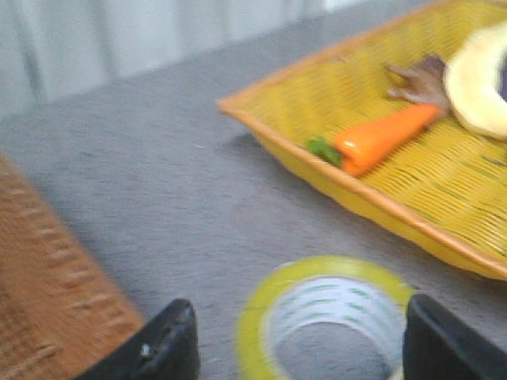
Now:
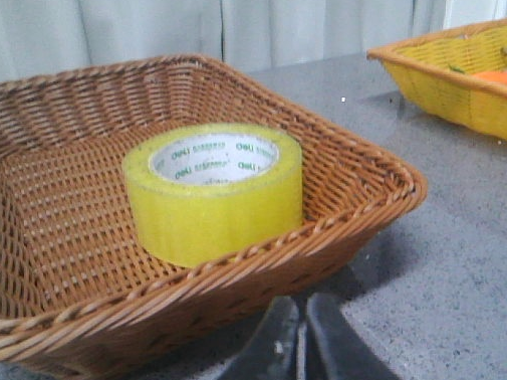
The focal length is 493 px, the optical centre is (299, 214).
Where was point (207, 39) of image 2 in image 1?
[6, 68]
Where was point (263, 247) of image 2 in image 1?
out of view
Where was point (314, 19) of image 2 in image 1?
[160, 14]
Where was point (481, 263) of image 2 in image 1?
out of view
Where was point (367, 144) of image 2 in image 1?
hidden
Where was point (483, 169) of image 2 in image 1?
hidden
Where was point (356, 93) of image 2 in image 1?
[217, 132]
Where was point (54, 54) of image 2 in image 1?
out of view
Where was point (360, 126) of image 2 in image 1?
[219, 202]
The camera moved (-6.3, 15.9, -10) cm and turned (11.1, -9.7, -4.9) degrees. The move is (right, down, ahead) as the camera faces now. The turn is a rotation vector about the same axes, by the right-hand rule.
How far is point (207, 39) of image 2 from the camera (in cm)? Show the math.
Same point in image 1: (6, 68)
Lens distortion: small
Without the rotation = (6, 68) rotated by (-11.1, 9.7, 4.9) degrees = (126, 156)
Parallax in y = 156 − 39 = 117 px
Pixels from centre = 156 − 214 = -58 px
Depth = (focal length × move down − pixels from centre × move ahead) ÷ parallax = (493 × 15.9 − (-58) × (-10)) ÷ 117 = (7838.7 − 580) ÷ 117 = 7258.7 ÷ 117 = 62.0 cm
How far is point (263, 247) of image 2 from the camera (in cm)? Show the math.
Same point in image 1: out of view, so can't triangulate
Depth by eye ≈ 22.2 cm
